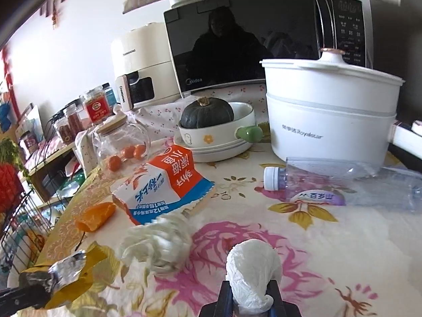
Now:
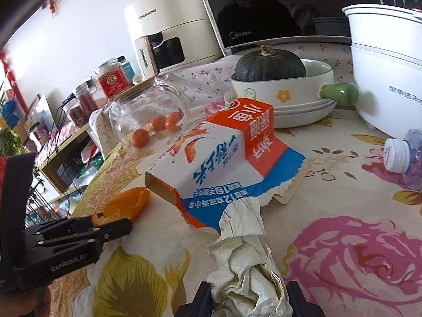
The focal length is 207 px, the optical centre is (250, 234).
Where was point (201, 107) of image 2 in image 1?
[163, 140]
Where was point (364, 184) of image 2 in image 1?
[249, 201]
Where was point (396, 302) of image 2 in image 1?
hidden
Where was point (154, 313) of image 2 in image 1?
[110, 278]
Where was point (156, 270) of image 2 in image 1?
[115, 254]
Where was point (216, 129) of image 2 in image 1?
[152, 169]
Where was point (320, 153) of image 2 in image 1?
[228, 180]
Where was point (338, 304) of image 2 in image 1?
[206, 270]
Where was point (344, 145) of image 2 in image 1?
[248, 173]
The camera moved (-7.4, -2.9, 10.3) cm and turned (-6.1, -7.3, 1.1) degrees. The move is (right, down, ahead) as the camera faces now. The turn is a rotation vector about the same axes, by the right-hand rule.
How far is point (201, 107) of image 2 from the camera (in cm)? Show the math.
In image 1: (163, 140)
Lens distortion: too large to triangulate
Estimated depth ≈ 37.2 cm
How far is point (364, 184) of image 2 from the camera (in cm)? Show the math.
In image 1: (249, 201)
Lens distortion: too large to triangulate
Estimated depth ≈ 17.0 cm
